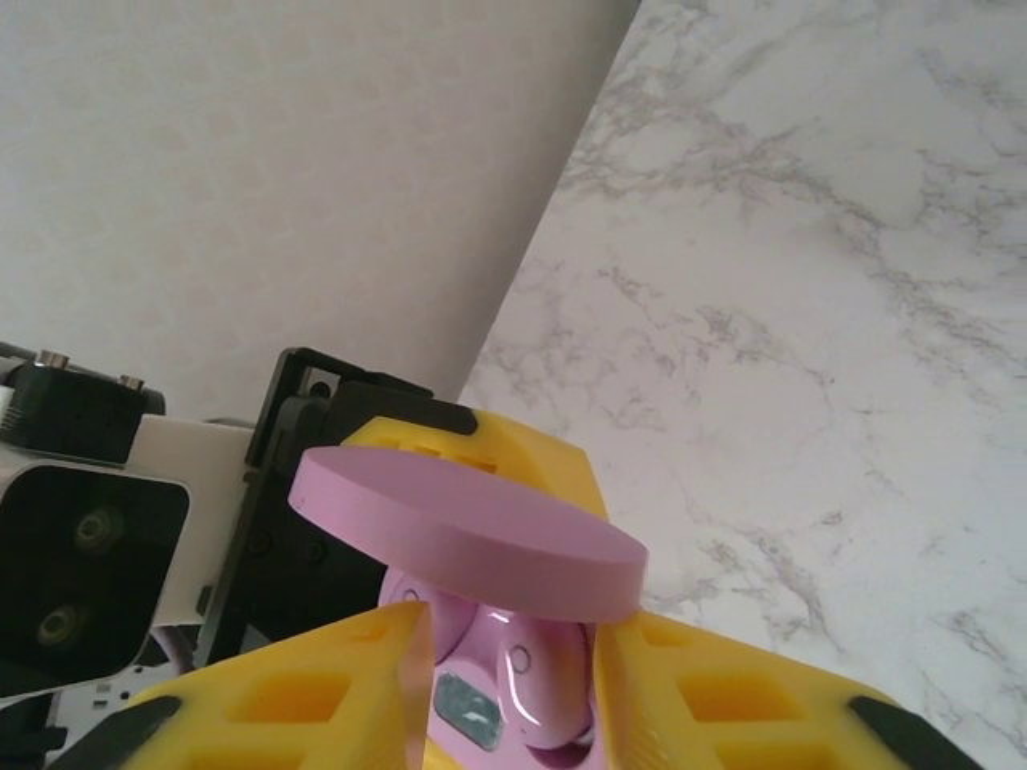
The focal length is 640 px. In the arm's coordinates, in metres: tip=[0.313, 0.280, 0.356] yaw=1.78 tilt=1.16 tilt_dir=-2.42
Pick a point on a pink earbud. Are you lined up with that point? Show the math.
Pink earbud: at (543, 677)
Spot straight below the gripper: (562, 635)
Error right in the image ≈ -0.004 m
Error up in the image ≈ -0.006 m
Image right, in the arm's axes = (cos(yaw), sin(yaw)) = (cos(1.78), sin(1.78)) = (-0.208, 0.978)
Image up, in the arm's axes = (-sin(yaw), cos(yaw)) = (-0.978, -0.208)
Move = error right × image right + error up × image up = -0.004 × (-0.208, 0.978) + (-0.006) × (-0.978, -0.208) = (0.007, -0.003) m
New position = tip + move = (0.313, 0.280) + (0.007, -0.003) = (0.320, 0.277) m
Length of the move = √(0.007² + (-0.003)²) = 0.008 m
Lined up (within 0.02 m)? 0.008 < 0.02, so yes
